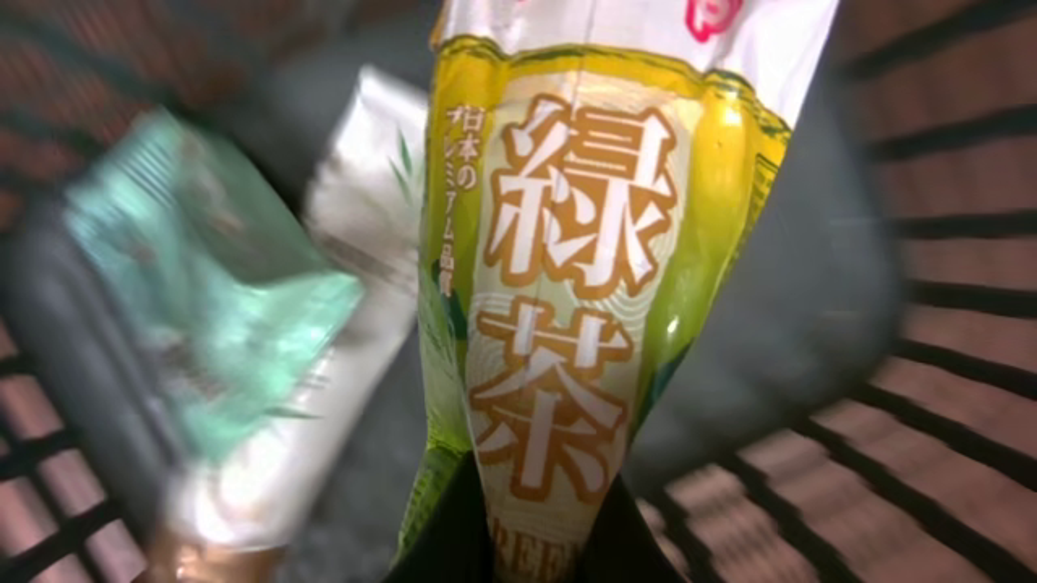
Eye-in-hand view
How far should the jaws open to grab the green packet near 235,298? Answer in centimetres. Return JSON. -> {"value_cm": 11.7}
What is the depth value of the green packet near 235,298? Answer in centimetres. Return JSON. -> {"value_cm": 20.3}
